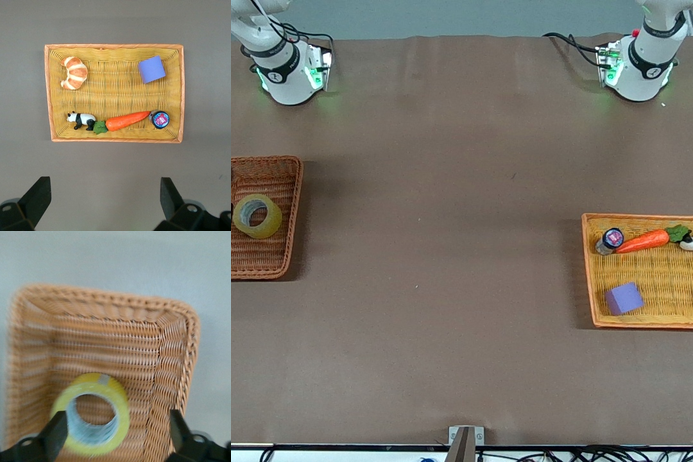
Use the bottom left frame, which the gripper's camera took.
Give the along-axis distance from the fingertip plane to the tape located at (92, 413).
Looks like 13.8 centimeters.
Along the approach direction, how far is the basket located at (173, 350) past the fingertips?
Around 10.4 centimeters to go.
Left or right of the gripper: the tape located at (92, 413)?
From what I can see, left.
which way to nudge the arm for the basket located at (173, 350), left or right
Going by the photo, right.
